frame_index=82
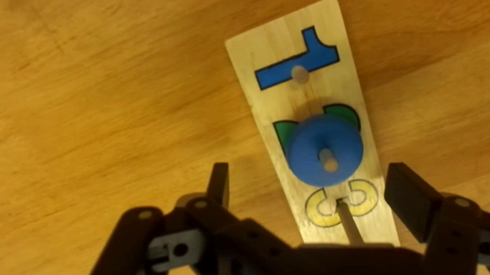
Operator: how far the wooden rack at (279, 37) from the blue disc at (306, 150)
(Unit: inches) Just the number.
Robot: 2.3
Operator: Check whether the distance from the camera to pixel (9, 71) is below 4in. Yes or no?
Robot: No
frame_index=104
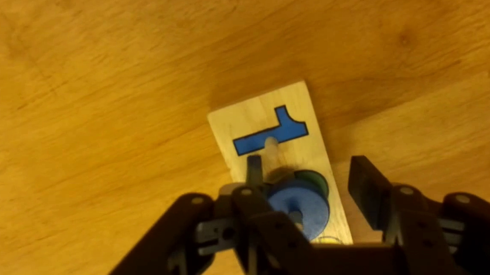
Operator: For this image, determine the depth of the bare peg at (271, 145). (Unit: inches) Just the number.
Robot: 6.7
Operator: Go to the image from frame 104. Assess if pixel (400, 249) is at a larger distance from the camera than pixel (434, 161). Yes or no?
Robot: No
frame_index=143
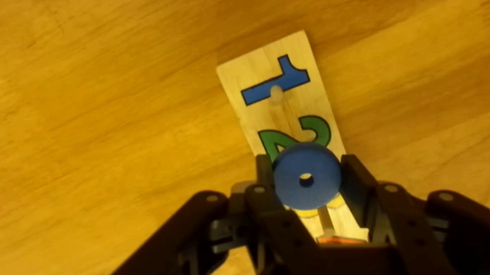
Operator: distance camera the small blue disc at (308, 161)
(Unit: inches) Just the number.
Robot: 6.3
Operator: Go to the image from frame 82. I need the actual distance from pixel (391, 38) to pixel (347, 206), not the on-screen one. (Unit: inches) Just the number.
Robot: 3.8
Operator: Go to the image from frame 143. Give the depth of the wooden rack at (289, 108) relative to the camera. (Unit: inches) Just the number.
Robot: 7.7
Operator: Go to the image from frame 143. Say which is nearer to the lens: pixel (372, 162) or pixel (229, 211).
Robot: pixel (229, 211)
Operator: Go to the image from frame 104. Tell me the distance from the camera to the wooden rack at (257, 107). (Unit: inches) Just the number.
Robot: 6.6
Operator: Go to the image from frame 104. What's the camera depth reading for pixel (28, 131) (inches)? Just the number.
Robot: 7.4
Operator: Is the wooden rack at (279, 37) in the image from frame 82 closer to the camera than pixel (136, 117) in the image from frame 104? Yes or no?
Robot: Yes
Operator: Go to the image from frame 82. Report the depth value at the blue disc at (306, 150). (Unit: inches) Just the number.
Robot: 6.3
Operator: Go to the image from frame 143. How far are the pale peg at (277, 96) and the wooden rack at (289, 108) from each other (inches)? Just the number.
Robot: 0.4
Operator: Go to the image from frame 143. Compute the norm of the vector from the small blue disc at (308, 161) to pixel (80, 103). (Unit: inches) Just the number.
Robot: 5.8
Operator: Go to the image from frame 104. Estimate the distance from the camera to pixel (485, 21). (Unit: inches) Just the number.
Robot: 6.0
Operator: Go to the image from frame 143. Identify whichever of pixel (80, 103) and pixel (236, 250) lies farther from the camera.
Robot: pixel (236, 250)
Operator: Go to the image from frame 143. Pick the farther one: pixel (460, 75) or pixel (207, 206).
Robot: pixel (460, 75)
